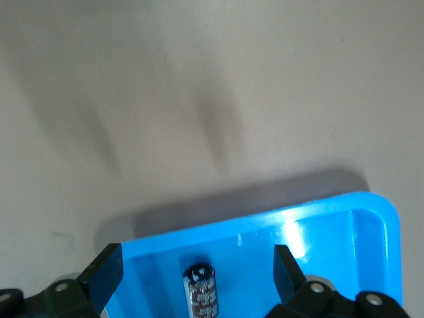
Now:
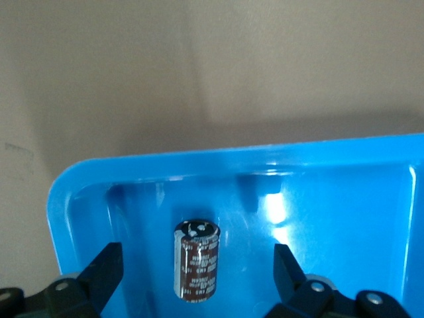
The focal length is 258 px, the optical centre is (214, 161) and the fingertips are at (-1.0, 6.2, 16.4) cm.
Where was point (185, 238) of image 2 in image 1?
[191, 284]
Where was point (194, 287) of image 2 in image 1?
[202, 314]
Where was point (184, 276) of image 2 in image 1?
[194, 309]
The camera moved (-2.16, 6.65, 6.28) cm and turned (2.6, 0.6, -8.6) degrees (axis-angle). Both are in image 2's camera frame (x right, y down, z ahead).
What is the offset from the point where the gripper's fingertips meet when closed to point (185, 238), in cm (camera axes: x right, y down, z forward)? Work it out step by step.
Same point in image 1: (191, 284)
Lens distortion: small
With the camera's turn undone = (191, 284) rotated by (-2.6, -0.6, 8.6) degrees = (168, 294)
Parallax in y = 294 - 238 = 56 px
Pixels from centre = 294 - 161 = 133 px
Depth = (focal length * move down - pixels from centre * move ahead) / parallax = (258 * 6.65 - 133 * 6.28) / 56 = (1715.7 - 835.24) / 56 = 880.46 / 56 = 15.7 cm
Right of the camera = (x - centre x) * depth / focal length = (185 - 214) * 15.7 / 258 = -1.8 cm
Down from the camera = (y - centre y) * depth / focal length = (238 - 161) * 15.7 / 258 = 4.7 cm
From the fingertips = (right, down, depth) - fingertips = (-1.8, 4.7, 15.7) - (-1.0, 6.2, 16.4) = (-0.8, -1.5, -0.7) cm
Would closing now pinch that exact spot? maybe
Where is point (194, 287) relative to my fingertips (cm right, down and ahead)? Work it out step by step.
Same point in image 1: (202, 314)
Lens distortion: small
With the camera's turn undone = (202, 314) rotated by (-2.6, -0.6, 8.6) degrees = (175, 327)
Parallax in y = 327 - 287 = 40 px
Pixels from centre = 327 - 161 = 166 px
Depth = (focal length * move down - pixels from centre * move ahead) / parallax = (258 * 6.65 - 166 * 6.28) / 40 = (1715.7 - 1042.48) / 40 = 673.22 / 40 = 16.8 cm
Right of the camera = (x - centre x) * depth / focal length = (194 - 214) * 16.8 / 258 = -1.3 cm
Down from the camera = (y - centre y) * depth / focal length = (287 - 161) * 16.8 / 258 = 8.2 cm
From the fingertips = (right, down, depth) - fingertips = (-1.3, 8.2, 16.8) - (-1.0, 6.2, 16.4) = (-0.3, 2.0, 0.4) cm
Would closing now pinch that exact spot? no
